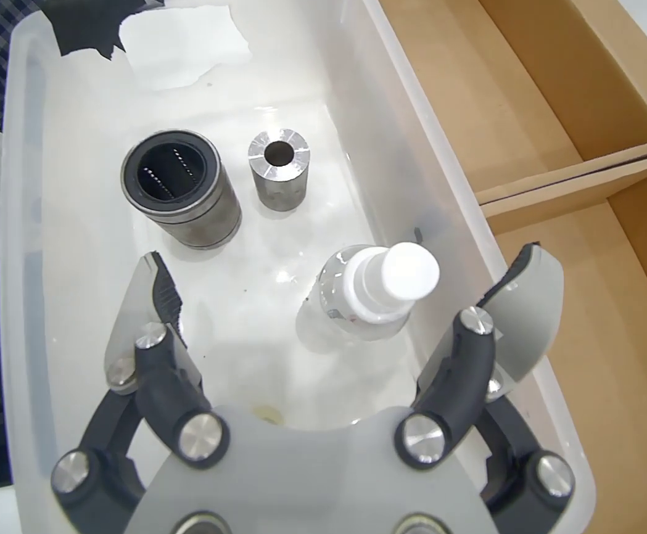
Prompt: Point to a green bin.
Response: can't see any green bin

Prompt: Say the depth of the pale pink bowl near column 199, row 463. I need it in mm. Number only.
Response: not visible

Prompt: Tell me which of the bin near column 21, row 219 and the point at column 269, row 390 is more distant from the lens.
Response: point at column 269, row 390

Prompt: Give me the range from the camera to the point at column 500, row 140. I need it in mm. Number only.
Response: 249

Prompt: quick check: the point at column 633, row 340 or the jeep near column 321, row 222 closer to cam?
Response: no jeep in this image

